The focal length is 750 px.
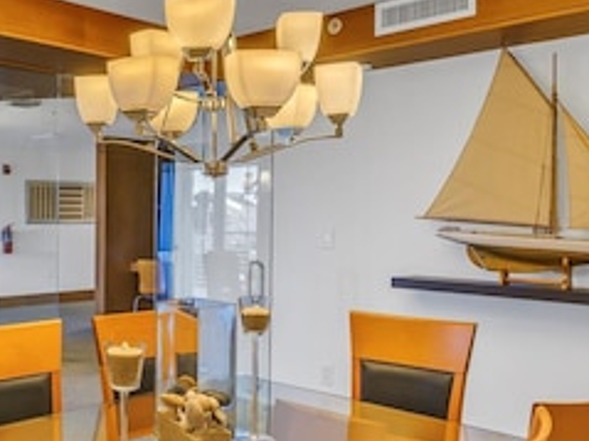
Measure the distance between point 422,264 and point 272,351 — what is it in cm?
108

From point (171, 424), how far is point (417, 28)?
98.1 inches

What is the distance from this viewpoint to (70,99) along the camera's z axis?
4.66m

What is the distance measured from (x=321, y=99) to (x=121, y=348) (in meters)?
1.01

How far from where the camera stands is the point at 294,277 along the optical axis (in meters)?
4.80

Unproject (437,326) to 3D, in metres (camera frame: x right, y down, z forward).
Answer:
(0.51, 0.41, 3.06)

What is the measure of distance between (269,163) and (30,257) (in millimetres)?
1808

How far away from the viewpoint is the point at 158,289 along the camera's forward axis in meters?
5.85

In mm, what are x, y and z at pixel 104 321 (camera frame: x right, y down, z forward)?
(-746, 397, 2862)

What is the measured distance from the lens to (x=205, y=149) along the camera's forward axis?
372 cm

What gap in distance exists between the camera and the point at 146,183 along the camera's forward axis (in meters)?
7.75

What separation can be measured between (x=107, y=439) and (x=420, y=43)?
252 centimetres

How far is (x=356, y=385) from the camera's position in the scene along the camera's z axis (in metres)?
3.15

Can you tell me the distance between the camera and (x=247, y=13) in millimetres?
4160

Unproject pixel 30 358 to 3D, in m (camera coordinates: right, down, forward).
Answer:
(-0.95, 0.50, 2.58)

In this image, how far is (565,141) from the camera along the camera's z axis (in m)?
3.96

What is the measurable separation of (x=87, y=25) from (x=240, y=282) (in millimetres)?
2155

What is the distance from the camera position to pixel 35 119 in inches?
193
